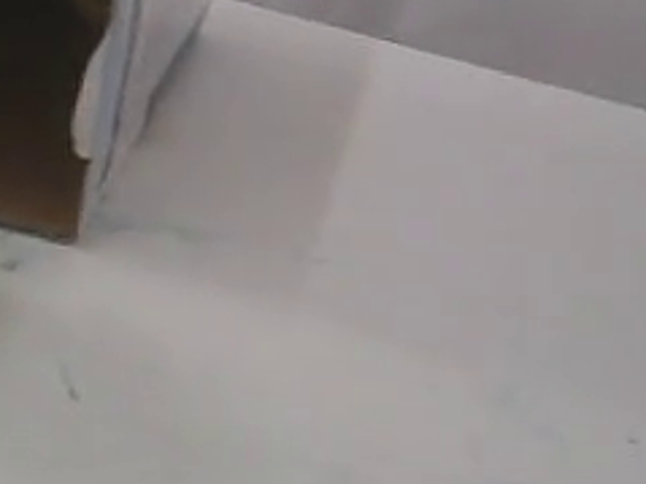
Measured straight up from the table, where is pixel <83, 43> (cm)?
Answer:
approx. 7.7 centimeters
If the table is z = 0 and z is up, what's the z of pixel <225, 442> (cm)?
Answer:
approx. 0.0 centimeters
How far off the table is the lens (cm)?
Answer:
approx. 25.3 centimeters
